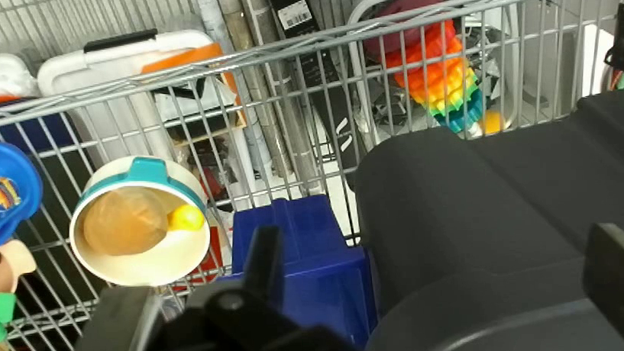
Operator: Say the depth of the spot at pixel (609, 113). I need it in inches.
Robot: 21 inches
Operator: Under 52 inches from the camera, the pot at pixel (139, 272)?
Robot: yes
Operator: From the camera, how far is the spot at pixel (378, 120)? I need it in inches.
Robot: 44 inches
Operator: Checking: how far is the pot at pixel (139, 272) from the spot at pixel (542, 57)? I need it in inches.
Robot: 31 inches
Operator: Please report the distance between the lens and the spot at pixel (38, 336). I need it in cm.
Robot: 68 centimeters
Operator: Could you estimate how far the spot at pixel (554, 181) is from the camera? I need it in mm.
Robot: 473 millimeters
